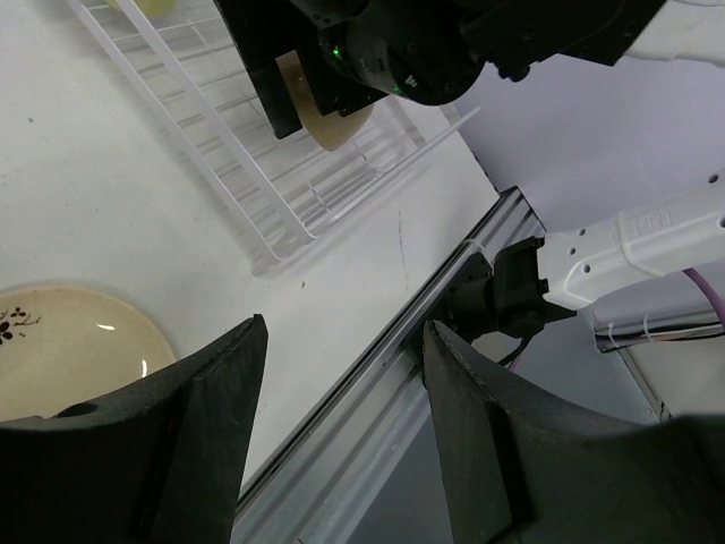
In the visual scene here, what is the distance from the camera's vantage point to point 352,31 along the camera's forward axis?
0.706 feet

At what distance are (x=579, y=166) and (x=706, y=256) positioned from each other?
1.221 feet

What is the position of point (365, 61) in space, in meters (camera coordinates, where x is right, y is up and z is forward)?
(0.002, 0.105, 0.218)

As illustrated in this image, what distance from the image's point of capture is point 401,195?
554 mm

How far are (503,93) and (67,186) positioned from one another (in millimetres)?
582

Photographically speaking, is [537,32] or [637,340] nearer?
[537,32]

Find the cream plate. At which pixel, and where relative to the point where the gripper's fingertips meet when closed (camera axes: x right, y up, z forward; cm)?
(69, 351), offset (-19.4, -3.5, 15.2)

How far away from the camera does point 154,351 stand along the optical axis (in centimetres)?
33.3

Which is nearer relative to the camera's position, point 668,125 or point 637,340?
point 668,125

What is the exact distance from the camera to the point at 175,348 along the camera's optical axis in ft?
1.129

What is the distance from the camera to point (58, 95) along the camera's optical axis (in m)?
0.344

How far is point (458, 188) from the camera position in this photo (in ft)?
2.077

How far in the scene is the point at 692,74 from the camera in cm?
52.7

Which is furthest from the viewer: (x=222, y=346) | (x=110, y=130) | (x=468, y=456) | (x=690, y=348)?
(x=690, y=348)

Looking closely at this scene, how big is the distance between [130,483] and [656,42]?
227 mm

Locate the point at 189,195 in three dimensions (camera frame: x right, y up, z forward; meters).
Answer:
(-0.150, 0.069, 0.387)

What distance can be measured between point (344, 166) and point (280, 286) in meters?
0.174

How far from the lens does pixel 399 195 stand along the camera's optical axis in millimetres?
553
